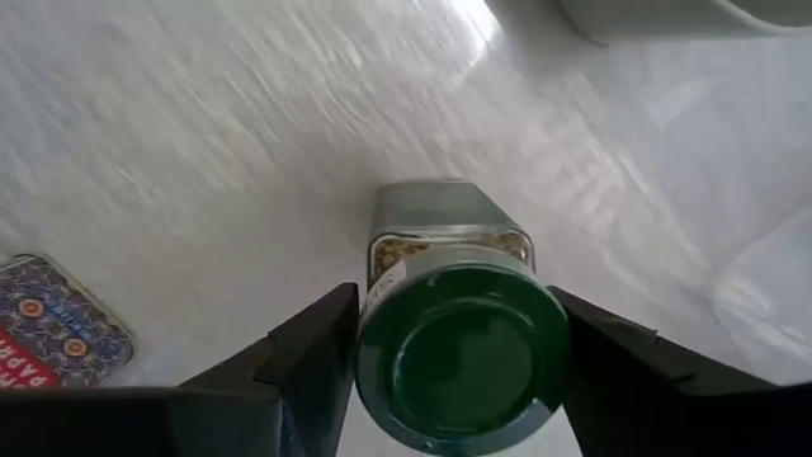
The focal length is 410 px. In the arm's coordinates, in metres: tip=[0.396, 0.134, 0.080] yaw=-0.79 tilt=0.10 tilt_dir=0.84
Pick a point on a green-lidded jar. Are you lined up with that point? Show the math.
Green-lidded jar: at (459, 356)
Where the gripper would land: (448, 299)
Gap right in the image ≈ 0.000 m
Gap up in the image ≈ 0.003 m
Image right, in the arm's axes = (cos(yaw), sin(yaw)) = (cos(-0.79), sin(-0.79)) = (0.704, -0.710)
Image up, in the arm's axes = (-sin(yaw), cos(yaw)) = (0.710, 0.704)
Move = gap right * image right + gap up * image up = 0.000 * (0.704, -0.710) + 0.003 * (0.710, 0.704) = (0.002, 0.002) m
Goal = tip + move = (0.396, 0.134) + (0.002, 0.002) = (0.398, 0.136) m
Distance to move = sqrt(0.002^2 + 0.002^2) = 0.003 m
Lined up (within 0.02 m)? 0.003 < 0.02, so yes
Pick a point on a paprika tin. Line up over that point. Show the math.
Paprika tin: at (51, 330)
Where the gripper would land: (448, 299)
Gap right in the image ≈ -0.156 m
Gap up in the image ≈ -0.037 m
Image right, in the arm's axes = (cos(yaw), sin(yaw)) = (cos(-0.79), sin(-0.79)) = (0.704, -0.710)
Image up, in the arm's axes = (-sin(yaw), cos(yaw)) = (0.710, 0.704)
Move = gap right * image right + gap up * image up = -0.156 * (0.704, -0.710) + (-0.037) * (0.710, 0.704) = (-0.136, 0.085) m
Goal = tip + move = (0.396, 0.134) + (-0.136, 0.085) = (0.260, 0.219) m
Distance to move = sqrt((-0.136)^2 + 0.085^2) = 0.160 m
Already lined up (within 0.02 m)? 0.160 >= 0.02, so no
